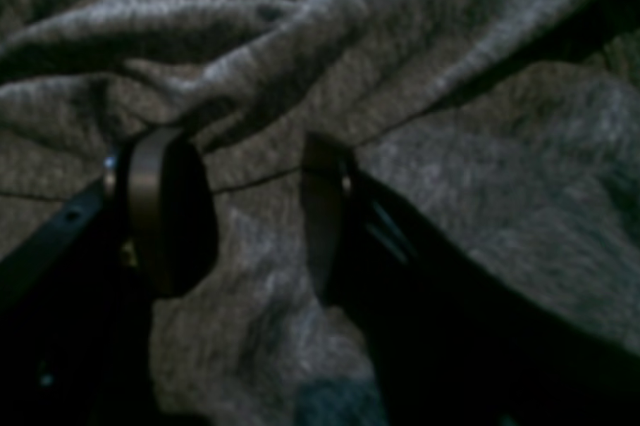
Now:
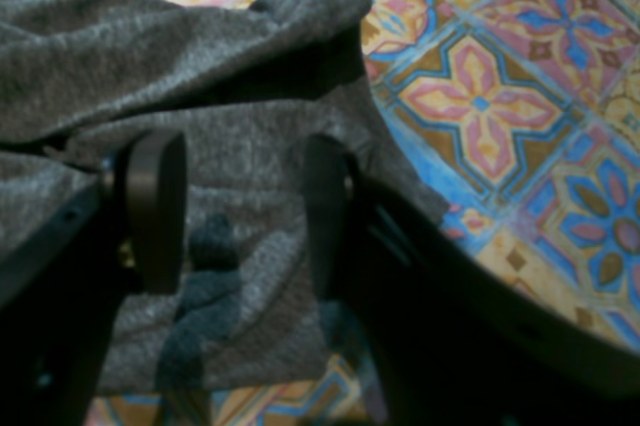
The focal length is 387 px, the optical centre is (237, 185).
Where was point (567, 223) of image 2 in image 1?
out of view
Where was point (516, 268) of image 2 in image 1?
out of view
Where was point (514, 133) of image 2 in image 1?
out of view
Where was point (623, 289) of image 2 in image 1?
out of view
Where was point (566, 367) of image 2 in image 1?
on the gripper
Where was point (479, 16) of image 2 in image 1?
out of view
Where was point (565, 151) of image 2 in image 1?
out of view
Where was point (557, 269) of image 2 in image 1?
out of view
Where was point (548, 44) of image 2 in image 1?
out of view
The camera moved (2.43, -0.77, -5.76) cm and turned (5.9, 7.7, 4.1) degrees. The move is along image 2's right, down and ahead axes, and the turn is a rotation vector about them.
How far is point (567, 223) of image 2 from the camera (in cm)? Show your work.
In image 1: out of view, so can't triangulate
Depth ~ 18.8 cm
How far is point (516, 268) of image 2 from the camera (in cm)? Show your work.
In image 1: out of view, so can't triangulate
Depth ~ 17.7 cm
